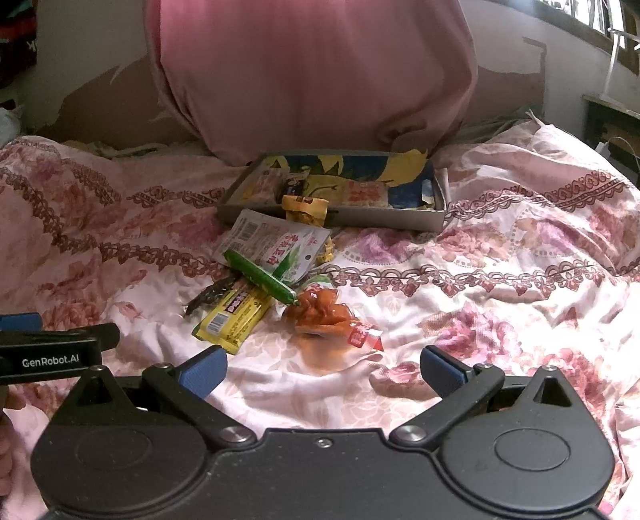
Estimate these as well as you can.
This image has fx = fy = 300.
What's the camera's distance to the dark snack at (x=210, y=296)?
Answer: 13.2 inches
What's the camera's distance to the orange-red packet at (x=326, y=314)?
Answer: 11.5 inches
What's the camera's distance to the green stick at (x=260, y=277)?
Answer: 13.2 inches
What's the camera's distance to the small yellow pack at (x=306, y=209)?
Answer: 16.0 inches
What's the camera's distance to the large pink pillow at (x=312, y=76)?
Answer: 25.6 inches
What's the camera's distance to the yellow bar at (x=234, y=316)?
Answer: 12.3 inches
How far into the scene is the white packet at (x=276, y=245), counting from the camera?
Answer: 15.5 inches
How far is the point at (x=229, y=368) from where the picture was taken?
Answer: 9.8 inches
